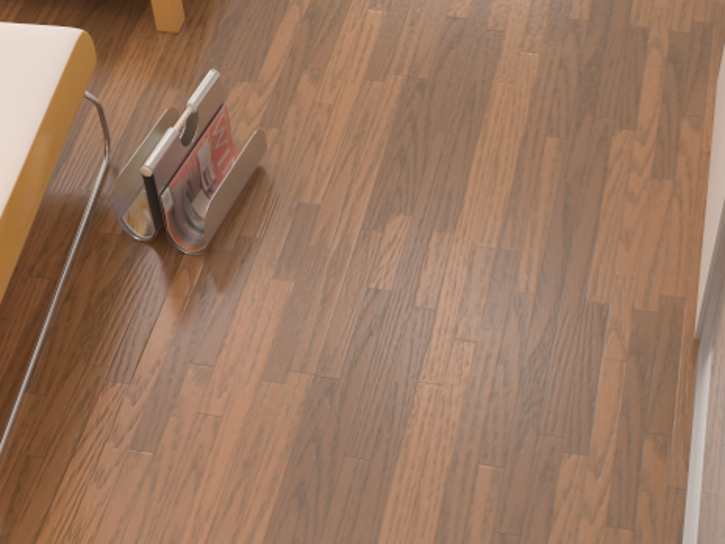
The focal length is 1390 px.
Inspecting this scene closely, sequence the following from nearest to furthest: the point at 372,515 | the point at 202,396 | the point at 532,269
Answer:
the point at 372,515 < the point at 202,396 < the point at 532,269

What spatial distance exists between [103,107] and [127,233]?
37 cm

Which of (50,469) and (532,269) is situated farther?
(532,269)

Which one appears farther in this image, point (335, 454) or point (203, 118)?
point (203, 118)

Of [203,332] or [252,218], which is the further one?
[252,218]

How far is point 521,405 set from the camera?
2.36m

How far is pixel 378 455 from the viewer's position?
2.31 meters

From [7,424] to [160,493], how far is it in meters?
0.30

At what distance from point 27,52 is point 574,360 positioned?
1103 mm

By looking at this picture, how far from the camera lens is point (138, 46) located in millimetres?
3028

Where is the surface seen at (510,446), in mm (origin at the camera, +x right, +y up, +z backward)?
(247, -291, -2305)

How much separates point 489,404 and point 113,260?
0.77 m

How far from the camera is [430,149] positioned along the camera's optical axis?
278cm

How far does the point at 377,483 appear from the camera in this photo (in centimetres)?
227

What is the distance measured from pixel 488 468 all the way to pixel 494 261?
46 cm

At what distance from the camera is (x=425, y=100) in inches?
113

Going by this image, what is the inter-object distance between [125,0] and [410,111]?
2.42 feet

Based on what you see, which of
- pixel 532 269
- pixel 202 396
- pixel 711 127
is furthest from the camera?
pixel 711 127

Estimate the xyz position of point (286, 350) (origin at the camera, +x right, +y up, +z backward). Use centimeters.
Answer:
(-13, -14, -246)

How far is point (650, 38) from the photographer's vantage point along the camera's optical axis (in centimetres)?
298

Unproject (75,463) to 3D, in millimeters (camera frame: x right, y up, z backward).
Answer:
(-473, -317, -2326)

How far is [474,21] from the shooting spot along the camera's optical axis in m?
3.04

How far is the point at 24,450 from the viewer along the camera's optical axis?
235 centimetres
